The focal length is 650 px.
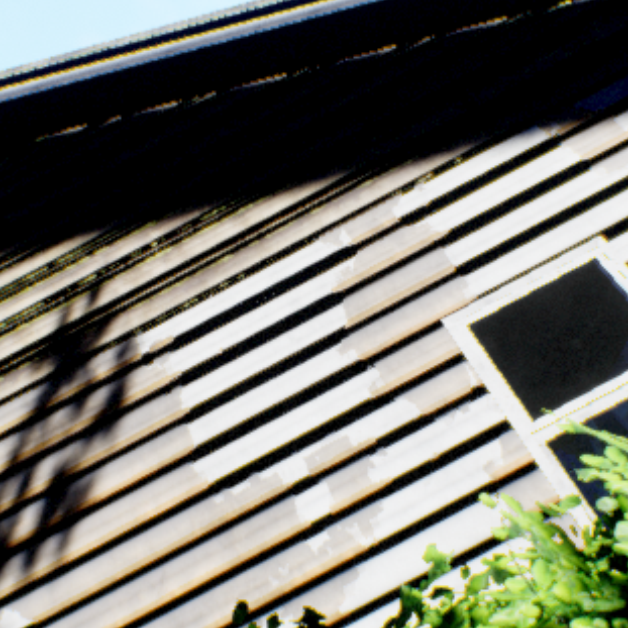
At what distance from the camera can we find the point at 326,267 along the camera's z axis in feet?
13.4

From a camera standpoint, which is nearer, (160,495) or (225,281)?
(160,495)

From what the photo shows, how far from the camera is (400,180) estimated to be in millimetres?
4244

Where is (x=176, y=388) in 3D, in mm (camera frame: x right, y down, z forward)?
(-842, 458, 3919)

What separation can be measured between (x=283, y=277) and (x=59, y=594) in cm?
222

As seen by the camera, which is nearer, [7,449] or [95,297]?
[7,449]

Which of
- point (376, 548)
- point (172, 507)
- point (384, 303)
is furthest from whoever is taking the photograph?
point (384, 303)

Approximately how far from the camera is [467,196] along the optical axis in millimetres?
4085

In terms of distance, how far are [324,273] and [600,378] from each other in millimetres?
6995

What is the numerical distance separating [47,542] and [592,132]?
4107mm

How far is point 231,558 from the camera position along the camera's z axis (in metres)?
3.41

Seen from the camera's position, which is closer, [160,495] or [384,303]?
[160,495]

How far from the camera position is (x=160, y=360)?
4027 mm

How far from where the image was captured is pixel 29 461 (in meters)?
3.91

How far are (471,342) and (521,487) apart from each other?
82 centimetres

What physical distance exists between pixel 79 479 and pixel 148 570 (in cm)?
71

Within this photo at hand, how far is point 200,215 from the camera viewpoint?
4.48 m

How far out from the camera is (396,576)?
3204 millimetres

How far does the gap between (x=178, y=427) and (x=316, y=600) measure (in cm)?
125

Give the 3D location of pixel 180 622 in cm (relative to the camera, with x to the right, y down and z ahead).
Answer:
(-69, 160, 332)

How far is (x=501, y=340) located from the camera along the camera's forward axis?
253 inches

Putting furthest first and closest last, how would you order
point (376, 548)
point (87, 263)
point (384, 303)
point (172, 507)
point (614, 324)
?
1. point (614, 324)
2. point (87, 263)
3. point (384, 303)
4. point (172, 507)
5. point (376, 548)

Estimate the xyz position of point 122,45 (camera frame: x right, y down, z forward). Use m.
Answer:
(-1.35, -1.88, 4.51)
